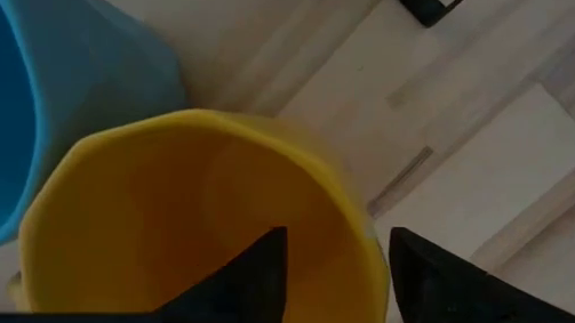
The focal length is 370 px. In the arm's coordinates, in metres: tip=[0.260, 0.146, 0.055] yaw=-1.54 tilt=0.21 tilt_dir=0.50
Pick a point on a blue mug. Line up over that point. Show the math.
Blue mug: at (12, 99)
Where the gripper would land: (347, 202)
Offset right in the picture ≈ -0.138 m
Offset up in the picture ≈ 0.047 m
Picture right, in the arm's axes = (cos(yaw), sin(yaw)) = (cos(-1.54), sin(-1.54)) = (0.031, -1.000)
Picture up, in the arm's axes = (-sin(yaw), cos(yaw)) = (1.000, 0.031)
Move = offset right × picture right + offset up × picture up = -0.138 × (0.031, -1.000) + 0.047 × (1.000, 0.031) = (0.043, 0.139) m
New position = tip + move = (0.260, 0.146) + (0.043, 0.139) = (0.303, 0.285) m
Distance to move = √(0.043² + 0.139²) = 0.145 m
Lined up already (within 0.02 m)? 0.145 ≥ 0.02, so no
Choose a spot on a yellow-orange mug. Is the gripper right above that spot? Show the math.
Yellow-orange mug: at (172, 225)
Where the gripper would land: (347, 202)
Offset right in the picture ≈ -0.068 m
Offset up in the picture ≈ -0.003 m
Picture right, in the arm's axes = (cos(yaw), sin(yaw)) = (cos(-1.54), sin(-1.54)) = (0.031, -1.000)
Picture up, in the arm's axes = (-sin(yaw), cos(yaw)) = (1.000, 0.031)
Move = offset right × picture right + offset up × picture up = -0.068 × (0.031, -1.000) + (-0.003) × (1.000, 0.031) = (-0.005, 0.068) m
New position = tip + move = (0.260, 0.146) + (-0.005, 0.068) = (0.255, 0.214) m
Distance to move = √((-0.005)² + 0.068²) = 0.068 m
Lined up (within 0.02 m)? 0.068 ≥ 0.02, so no
